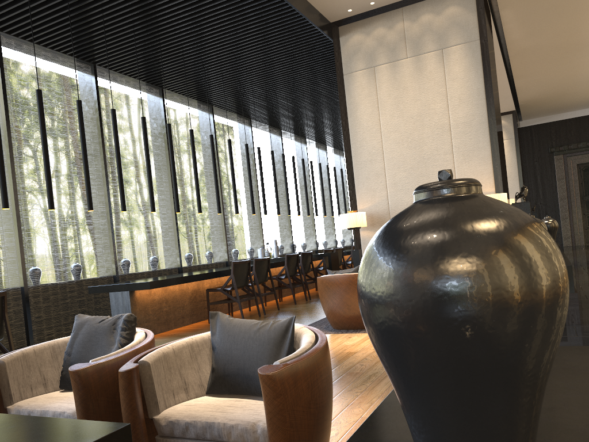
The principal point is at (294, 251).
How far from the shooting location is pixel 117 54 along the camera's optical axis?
7.36m

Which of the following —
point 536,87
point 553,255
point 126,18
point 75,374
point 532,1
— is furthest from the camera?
point 536,87

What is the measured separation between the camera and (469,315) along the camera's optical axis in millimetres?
650

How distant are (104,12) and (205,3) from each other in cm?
119

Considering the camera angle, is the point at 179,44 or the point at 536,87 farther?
the point at 536,87

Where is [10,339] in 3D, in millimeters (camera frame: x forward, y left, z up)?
(3937, 2195, -685)

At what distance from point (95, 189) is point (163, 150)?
66.3 inches

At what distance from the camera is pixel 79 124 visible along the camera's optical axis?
5771 mm

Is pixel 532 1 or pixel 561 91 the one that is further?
pixel 561 91

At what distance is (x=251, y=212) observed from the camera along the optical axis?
1171 centimetres

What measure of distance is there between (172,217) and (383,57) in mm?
4377

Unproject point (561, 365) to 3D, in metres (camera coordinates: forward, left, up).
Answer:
(1.39, -0.73, -0.31)

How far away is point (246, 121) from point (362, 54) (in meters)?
4.65

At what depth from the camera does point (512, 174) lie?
14.8 metres

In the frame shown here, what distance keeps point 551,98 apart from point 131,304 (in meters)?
13.5

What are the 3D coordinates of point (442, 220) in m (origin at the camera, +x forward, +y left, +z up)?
(0.70, -0.20, 0.04)

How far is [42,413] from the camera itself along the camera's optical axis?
2.17 metres

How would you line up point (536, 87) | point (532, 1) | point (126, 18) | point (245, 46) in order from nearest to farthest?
point (126, 18)
point (245, 46)
point (532, 1)
point (536, 87)

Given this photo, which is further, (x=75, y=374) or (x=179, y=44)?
(x=179, y=44)

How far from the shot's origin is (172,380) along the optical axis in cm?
204

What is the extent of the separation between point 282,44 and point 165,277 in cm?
382

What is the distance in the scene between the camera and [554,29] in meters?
9.31

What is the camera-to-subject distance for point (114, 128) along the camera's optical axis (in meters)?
6.23
